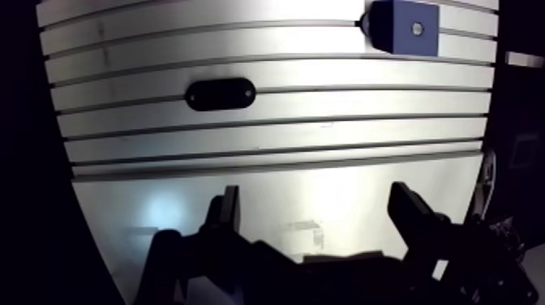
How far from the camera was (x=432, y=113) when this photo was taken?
0.480m

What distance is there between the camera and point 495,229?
175.3cm

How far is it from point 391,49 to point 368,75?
82mm

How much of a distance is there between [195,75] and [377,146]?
0.320 metres

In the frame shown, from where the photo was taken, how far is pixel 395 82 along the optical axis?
456mm

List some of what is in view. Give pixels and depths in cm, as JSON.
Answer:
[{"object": "slotted table", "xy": [268, 162], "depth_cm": 51.1}, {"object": "blue cube", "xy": [404, 26], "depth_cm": 35.2}]

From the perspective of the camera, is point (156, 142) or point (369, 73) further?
point (156, 142)

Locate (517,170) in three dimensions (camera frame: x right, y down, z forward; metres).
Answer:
(1.889, 0.111, 1.718)

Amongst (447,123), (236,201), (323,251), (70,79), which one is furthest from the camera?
(323,251)

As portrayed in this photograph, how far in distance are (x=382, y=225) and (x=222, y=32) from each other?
45.4 cm

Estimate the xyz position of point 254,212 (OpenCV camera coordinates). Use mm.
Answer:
(-11, 100, 537)

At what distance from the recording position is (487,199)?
0.535 meters

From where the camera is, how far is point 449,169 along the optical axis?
520 mm

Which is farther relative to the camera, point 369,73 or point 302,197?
point 302,197

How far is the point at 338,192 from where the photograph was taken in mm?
528

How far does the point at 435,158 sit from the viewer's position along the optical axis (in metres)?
0.511

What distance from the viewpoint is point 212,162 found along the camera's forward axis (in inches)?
19.93

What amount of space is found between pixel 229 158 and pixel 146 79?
0.185 metres
